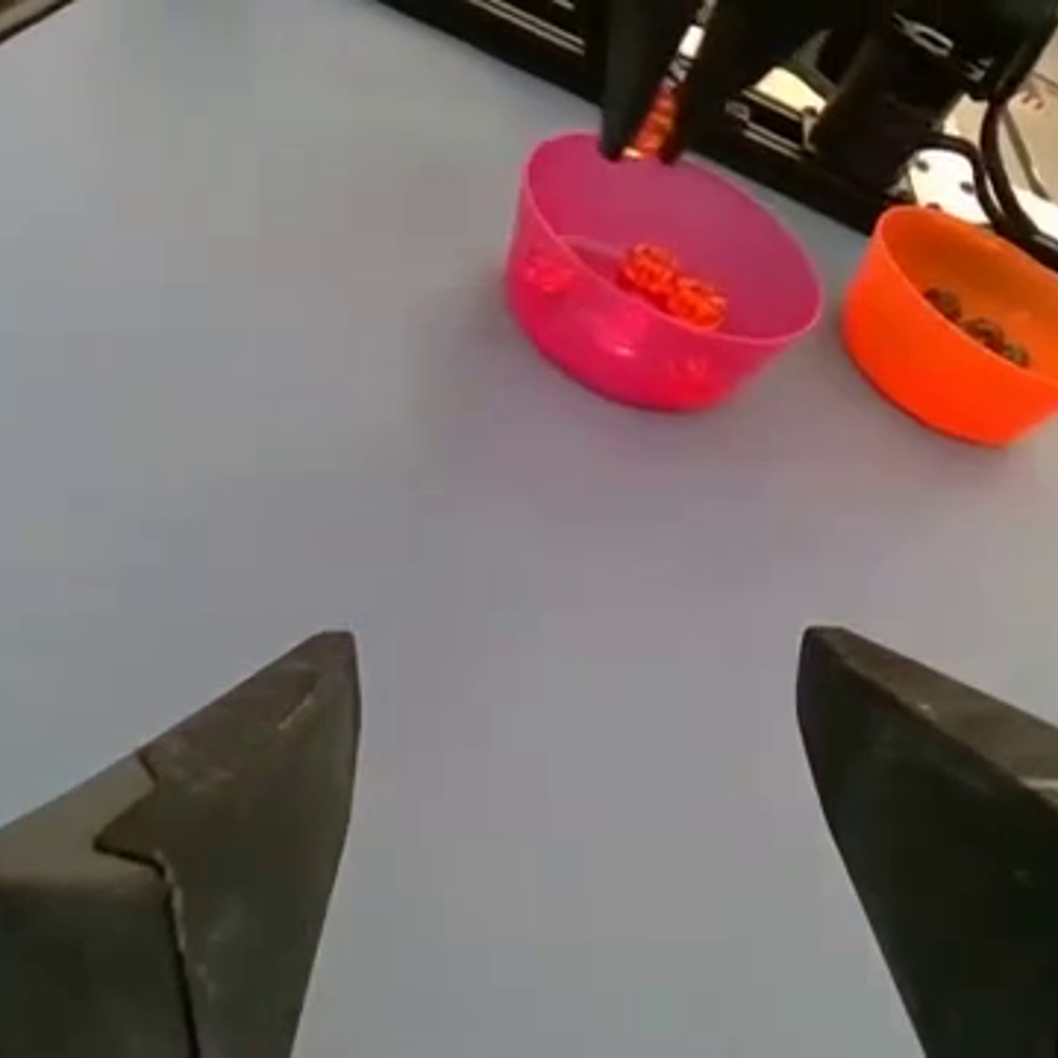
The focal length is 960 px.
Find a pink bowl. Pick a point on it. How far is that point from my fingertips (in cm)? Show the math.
Where the fingertips would meet: pixel (571, 690), depth ≈ 10.9 cm
Pink bowl: pixel (598, 204), depth ≈ 38.3 cm
Forward = object depth - fingertip depth = 38.3 - 10.9 = 27.4 cm
Right of the fingertips ≈ 3.7 cm
Down from the fingertips ≈ -14.8 cm
Total distance = √(forward² + right² + down²) = √(27.4² + 3.7² + (-14.8)²) = 31.4 cm
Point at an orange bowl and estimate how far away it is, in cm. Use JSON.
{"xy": [977, 398], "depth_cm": 38.3}
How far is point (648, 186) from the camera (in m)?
0.382
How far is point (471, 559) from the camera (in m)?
0.269
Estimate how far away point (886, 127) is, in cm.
47.5
